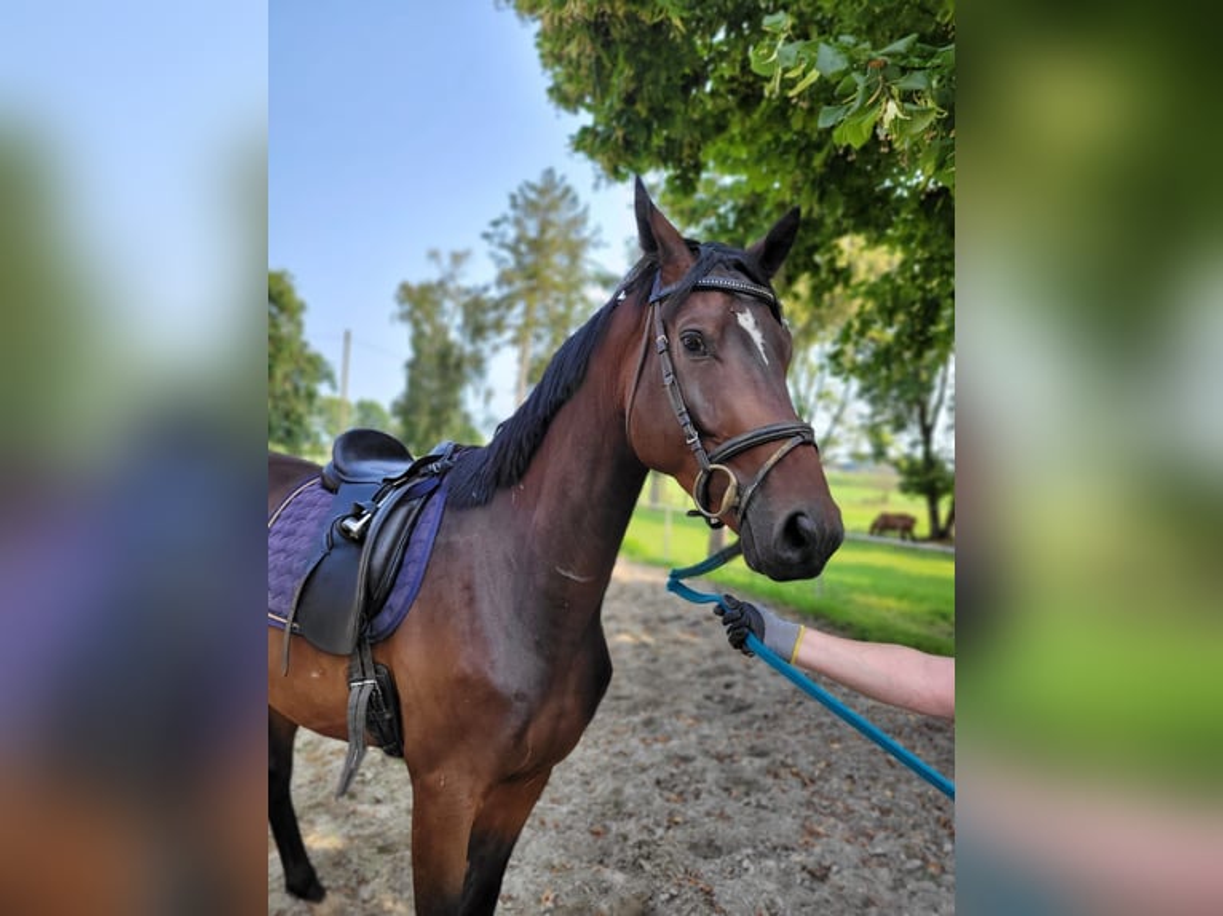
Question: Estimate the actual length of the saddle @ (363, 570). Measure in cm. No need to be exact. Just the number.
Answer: 92

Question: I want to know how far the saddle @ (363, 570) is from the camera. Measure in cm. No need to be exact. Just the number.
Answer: 178

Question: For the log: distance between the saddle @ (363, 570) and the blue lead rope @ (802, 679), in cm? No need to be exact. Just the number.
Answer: 106

